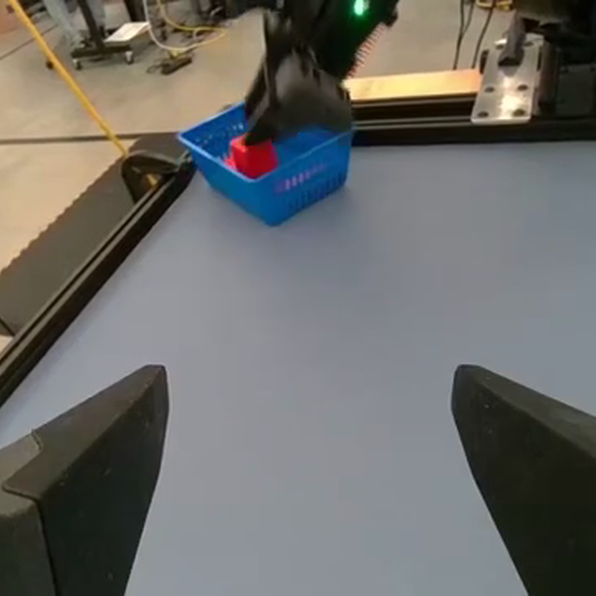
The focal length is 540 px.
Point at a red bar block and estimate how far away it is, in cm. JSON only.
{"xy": [252, 158], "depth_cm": 45.8}
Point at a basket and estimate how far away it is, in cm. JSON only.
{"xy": [308, 176], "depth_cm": 46.6}
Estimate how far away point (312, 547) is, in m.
0.26
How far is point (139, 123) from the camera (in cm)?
307.3
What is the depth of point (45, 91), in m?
3.99
